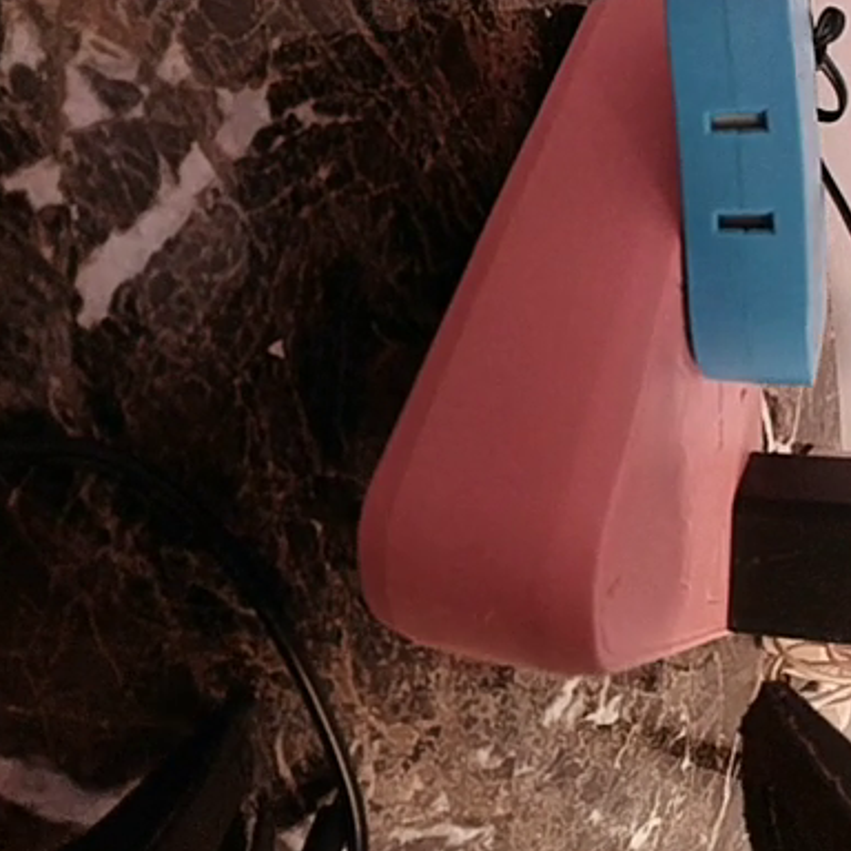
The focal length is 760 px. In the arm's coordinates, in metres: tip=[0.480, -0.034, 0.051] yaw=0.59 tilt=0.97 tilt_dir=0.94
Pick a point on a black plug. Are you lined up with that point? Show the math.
Black plug: pixel (847, 548)
Spot straight below the gripper: (334, 650)
Gap right in the picture ≈ 0.074 m
Gap up in the picture ≈ 0.004 m
Picture right, in the arm's axes = (cos(yaw), sin(yaw)) = (cos(0.59), sin(0.59)) = (0.831, 0.556)
Picture up, in the arm's axes = (-sin(yaw), cos(yaw)) = (-0.556, 0.831)
Move = gap right × picture right + gap up × picture up = 0.074 × (0.831, 0.556) + 0.004 × (-0.556, 0.831) = (0.059, 0.044) m
New position = tip + move = (0.480, -0.034) + (0.059, 0.044) = (0.539, 0.010) m
Length of the move = √(0.059² + 0.044²) = 0.074 m
Lined up (within 0.02 m)? 0.074 ≥ 0.02, so no
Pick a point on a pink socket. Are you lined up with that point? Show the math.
Pink socket: pixel (535, 462)
Spot straight below the gripper: (334, 650)
Gap right in the picture ≈ -0.004 m
Gap up in the picture ≈ 0.041 m
Picture right, in the arm's axes = (cos(yaw), sin(yaw)) = (cos(0.59), sin(0.59)) = (0.831, 0.556)
Picture up, in the arm's axes = (-sin(yaw), cos(yaw)) = (-0.556, 0.831)
Move = gap right × picture right + gap up × picture up = -0.004 × (0.831, 0.556) + 0.041 × (-0.556, 0.831) = (-0.026, 0.032) m
New position = tip + move = (0.480, -0.034) + (-0.026, 0.032) = (0.454, -0.002) m
Length of the move = √((-0.026)² + 0.032²) = 0.041 m
Lined up (within 0.02 m)? 0.041 ≥ 0.02, so no
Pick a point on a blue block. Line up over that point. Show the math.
Blue block: pixel (750, 158)
Spot straight below the gripper: (334, 650)
Gap right in the picture ≈ 0.023 m
Gap up in the picture ≈ 0.075 m
Picture right, in the arm's axes = (cos(yaw), sin(yaw)) = (cos(0.59), sin(0.59)) = (0.831, 0.556)
Picture up, in the arm's axes = (-sin(yaw), cos(yaw)) = (-0.556, 0.831)
Move = gap right × picture right + gap up × picture up = 0.023 × (0.831, 0.556) + 0.075 × (-0.556, 0.831) = (-0.023, 0.075) m
New position = tip + move = (0.480, -0.034) + (-0.023, 0.075) = (0.457, 0.041) m
Length of the move = √((-0.023)² + 0.075²) = 0.078 m
Lined up already (within 0.02 m)? 0.078 ≥ 0.02, so no
